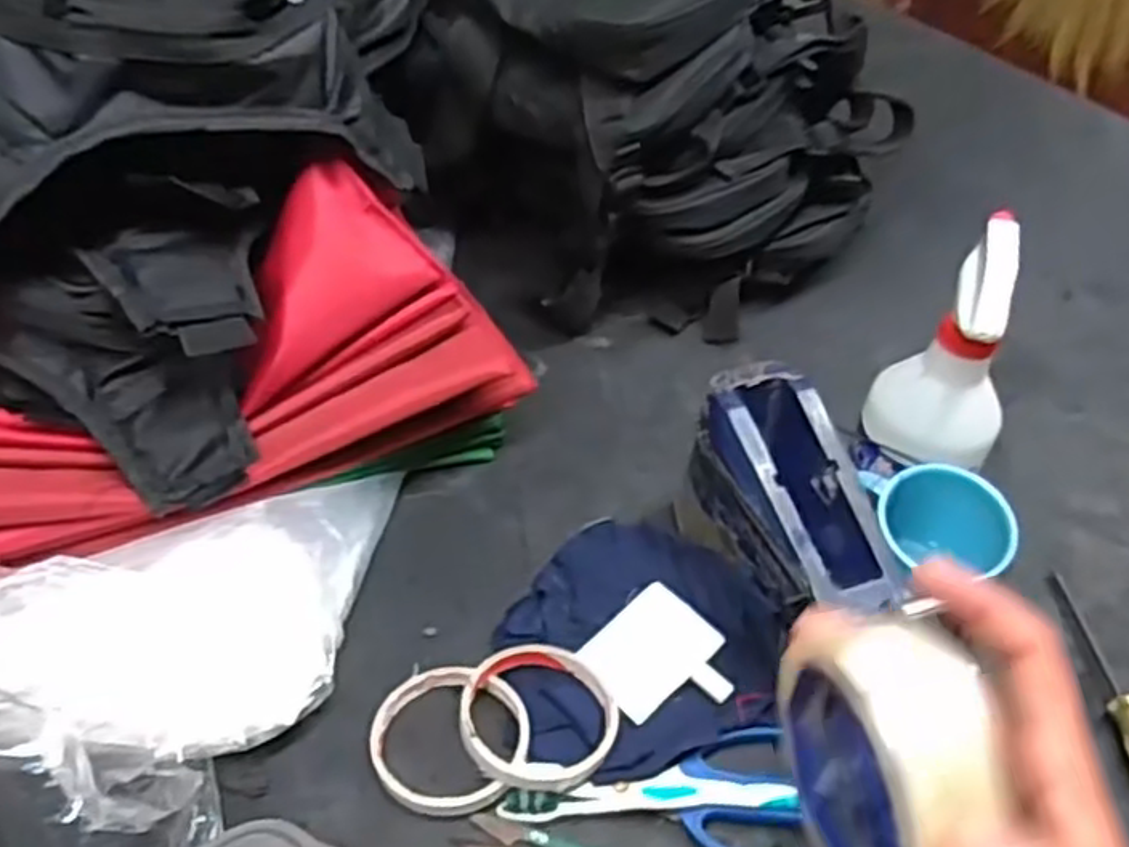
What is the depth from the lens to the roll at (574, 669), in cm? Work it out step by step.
Opposite edges: (458, 718), (620, 718)
Real size across the line of sight: about 8.5 cm
Size in the image = 620 - 458 = 162 px
Focal length: about 960 px
Depth = focal length * real size / size in the image = 960 * 8.5 / 162 = 50.4 cm
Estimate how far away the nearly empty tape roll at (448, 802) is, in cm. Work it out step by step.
Opposite edges: (367, 742), (529, 742)
Real size across the line of sight: about 8.4 cm
Size in the image = 529 - 367 = 162 px
Depth = focal length * real size / size in the image = 960 * 8.4 / 162 = 49.8 cm
